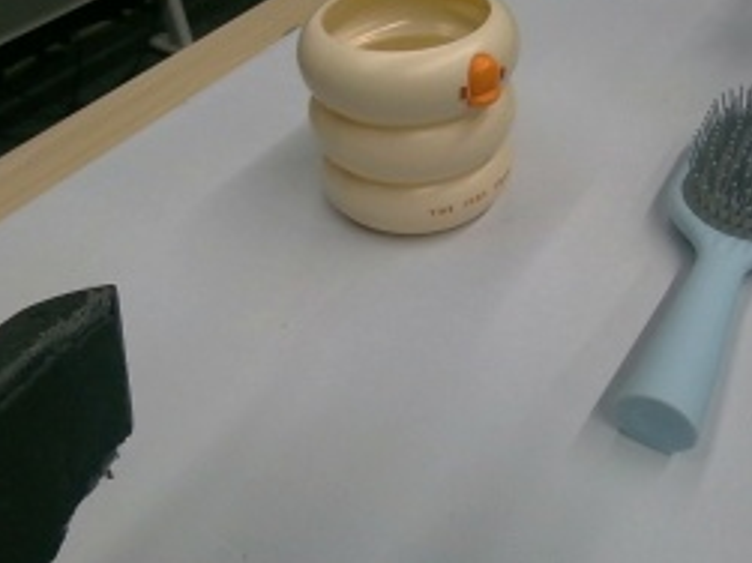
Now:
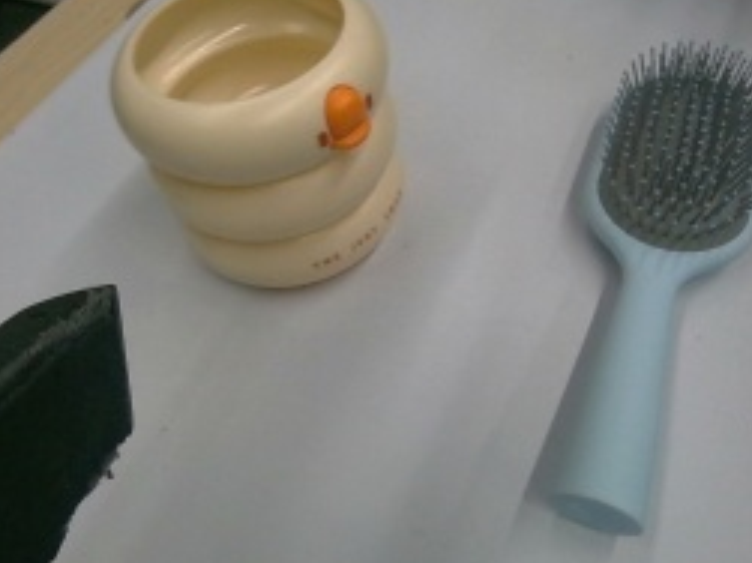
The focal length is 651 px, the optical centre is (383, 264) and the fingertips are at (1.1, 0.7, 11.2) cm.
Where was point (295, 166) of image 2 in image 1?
[435, 114]
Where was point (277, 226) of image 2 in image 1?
[408, 169]
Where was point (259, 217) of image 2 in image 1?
[395, 158]
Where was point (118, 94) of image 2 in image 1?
[304, 44]
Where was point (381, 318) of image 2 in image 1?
[479, 269]
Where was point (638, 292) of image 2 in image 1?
[709, 270]
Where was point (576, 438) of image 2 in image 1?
[644, 358]
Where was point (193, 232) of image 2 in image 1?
[333, 171]
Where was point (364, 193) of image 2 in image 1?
[482, 158]
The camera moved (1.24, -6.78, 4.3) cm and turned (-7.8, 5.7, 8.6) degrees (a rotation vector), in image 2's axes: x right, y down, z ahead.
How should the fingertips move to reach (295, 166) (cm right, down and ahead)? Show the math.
Same point in image 1: (435, 114)
Lens distortion: small
With the camera's turn undone = (435, 114) rotated by (7.8, -5.7, -8.6) degrees = (340, 16)
Parallax in y = 16 - 166 = -150 px
Pixels from centre = 16 - 264 = -248 px
Depth = (focal length * move down - pixels from centre * move ahead) / parallax = (651 * (-6.78) - (-248) * 4.3) / (-150) = (-4413.78 - (-1066.4)) / (-150) = -3347.38 / (-150) = 22.3 cm
Right of the camera = (x - centre x) * depth / focal length = (295 - 383) * 22.3 / 651 = -3.0 cm
Down from the camera = (y - centre y) * depth / focal length = (166 - 264) * 22.3 / 651 = -3.4 cm
Offset = (right, down, depth) - fingertips = (-3.0, -3.4, 22.3) - (1.1, 0.7, 11.2) = (-4.1, -4.1, 11.1) cm
Between the fingers? no
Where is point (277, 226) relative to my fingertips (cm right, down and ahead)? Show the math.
Same point in image 1: (408, 169)
Lens distortion: small
With the camera's turn undone = (408, 169) rotated by (7.8, -5.7, -8.6) degrees = (321, 78)
Parallax in y = 78 - 226 = -148 px
Pixels from centre = 78 - 264 = -186 px
Depth = (focal length * move down - pixels from centre * move ahead) / parallax = (651 * (-6.78) - (-186) * 4.3) / (-148) = (-4413.78 - (-799.8)) / (-148) = -3613.98 / (-148) = 24.4 cm
Right of the camera = (x - centre x) * depth / focal length = (277 - 383) * 24.4 / 651 = -4.0 cm
Down from the camera = (y - centre y) * depth / focal length = (226 - 264) * 24.4 / 651 = -1.4 cm
Offset = (right, down, depth) - fingertips = (-4.0, -1.4, 24.4) - (1.1, 0.7, 11.2) = (-5.1, -2.1, 13.2) cm
Between the fingers? no
